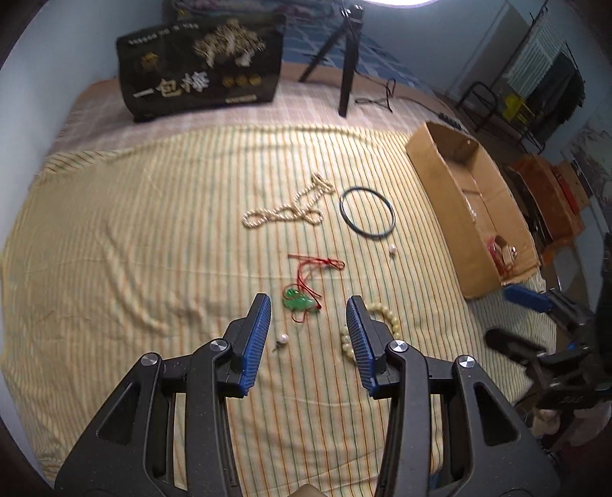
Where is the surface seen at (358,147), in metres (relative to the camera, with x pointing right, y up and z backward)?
(0.074, 0.134, -0.313)

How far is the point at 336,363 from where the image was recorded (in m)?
0.187

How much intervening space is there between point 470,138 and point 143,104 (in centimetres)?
54.4

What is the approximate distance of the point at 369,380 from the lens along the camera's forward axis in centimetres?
6.8

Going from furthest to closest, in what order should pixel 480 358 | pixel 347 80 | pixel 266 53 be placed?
pixel 347 80, pixel 266 53, pixel 480 358

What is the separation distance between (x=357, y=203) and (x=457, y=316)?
186 mm

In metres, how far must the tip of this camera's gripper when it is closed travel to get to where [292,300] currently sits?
0.075

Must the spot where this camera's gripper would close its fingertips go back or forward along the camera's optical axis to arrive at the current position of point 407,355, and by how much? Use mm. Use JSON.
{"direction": "back", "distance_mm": 60}

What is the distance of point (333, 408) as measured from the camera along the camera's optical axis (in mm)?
167

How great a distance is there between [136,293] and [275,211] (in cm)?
16.0

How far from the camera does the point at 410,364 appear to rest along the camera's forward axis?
66mm

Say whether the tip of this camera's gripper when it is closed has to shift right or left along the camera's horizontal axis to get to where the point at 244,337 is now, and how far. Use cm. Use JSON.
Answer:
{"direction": "left", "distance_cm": 2.3}

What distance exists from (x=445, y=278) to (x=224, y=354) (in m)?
0.268

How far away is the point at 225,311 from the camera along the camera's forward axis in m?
0.185

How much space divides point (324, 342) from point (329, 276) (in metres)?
0.062

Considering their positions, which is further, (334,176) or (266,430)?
(334,176)

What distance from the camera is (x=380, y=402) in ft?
0.576

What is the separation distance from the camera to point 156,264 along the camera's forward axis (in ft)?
0.603

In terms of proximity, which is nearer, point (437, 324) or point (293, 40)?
point (437, 324)

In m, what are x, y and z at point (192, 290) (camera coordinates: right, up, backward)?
(-0.099, -0.043, -0.184)

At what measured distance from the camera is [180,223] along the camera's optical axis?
0.207 meters

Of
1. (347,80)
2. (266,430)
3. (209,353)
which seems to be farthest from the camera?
(347,80)

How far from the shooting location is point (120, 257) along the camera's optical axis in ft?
0.573

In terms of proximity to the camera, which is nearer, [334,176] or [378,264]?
[378,264]

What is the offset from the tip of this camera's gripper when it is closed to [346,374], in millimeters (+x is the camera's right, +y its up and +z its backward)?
(35, -83, -53)

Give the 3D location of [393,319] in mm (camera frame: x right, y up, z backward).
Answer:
(85, -77, -212)

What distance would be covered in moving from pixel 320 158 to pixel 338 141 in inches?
1.98
